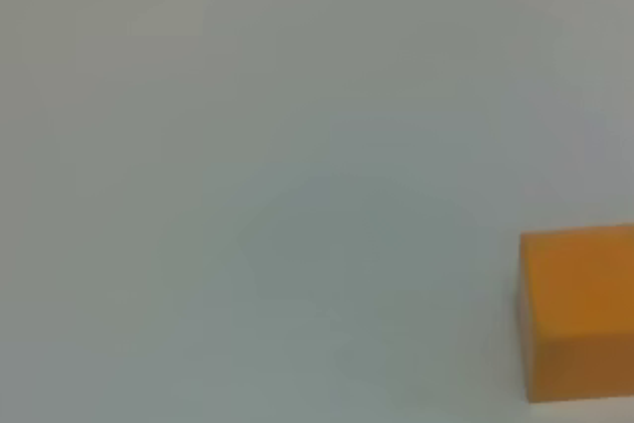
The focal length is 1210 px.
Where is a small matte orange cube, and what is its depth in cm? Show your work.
Position in the image: (593, 312)
Edge pixels: (585, 227), (599, 397)
Size in the image = √((599 - 585)² + (397 - 227)²) = 171 px
Physical size ≈ 5.5 cm
Distance = focal length · physical size / size in the image = 1210 · 5.5 / 171 = 38.9 cm
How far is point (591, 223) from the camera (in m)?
0.430
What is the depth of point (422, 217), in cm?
43.8
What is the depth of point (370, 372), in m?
0.407
